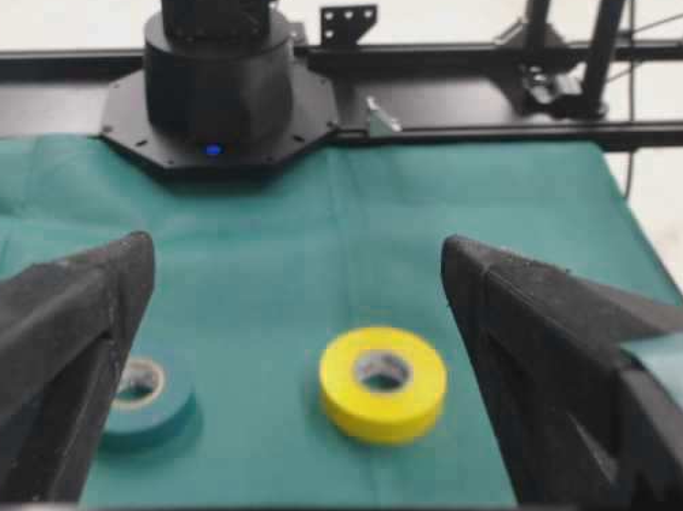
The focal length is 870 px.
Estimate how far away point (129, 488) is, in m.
0.473
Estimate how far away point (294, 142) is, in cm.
71.4
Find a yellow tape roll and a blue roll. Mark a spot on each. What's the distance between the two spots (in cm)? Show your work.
Yellow tape roll: pixel (381, 374), depth ≈ 53.3 cm
Blue roll: pixel (151, 405), depth ≈ 49.9 cm
Gap across the image ≈ 13.6 cm
Depth gap = 53.3 - 49.9 = 3.4 cm
Straight-line distance = √(gap across the image² + depth gap²) = √(13.6² + 3.4²) = 14.0 cm
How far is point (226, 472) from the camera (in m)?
0.484
